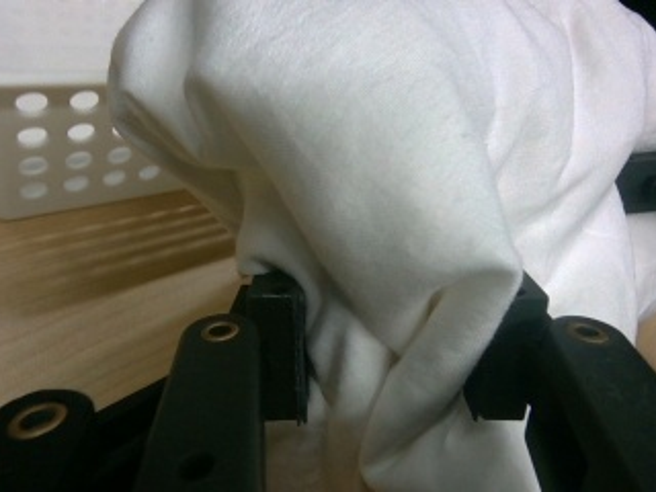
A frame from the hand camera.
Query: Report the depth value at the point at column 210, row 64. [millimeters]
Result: 71 mm
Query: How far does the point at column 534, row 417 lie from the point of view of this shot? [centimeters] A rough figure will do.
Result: 7 cm
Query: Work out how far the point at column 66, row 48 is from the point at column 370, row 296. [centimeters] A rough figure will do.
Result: 25 cm
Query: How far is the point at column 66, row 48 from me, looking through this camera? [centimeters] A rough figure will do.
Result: 24 cm
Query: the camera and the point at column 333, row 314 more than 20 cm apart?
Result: no
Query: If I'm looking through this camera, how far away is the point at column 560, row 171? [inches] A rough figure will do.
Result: 4 in
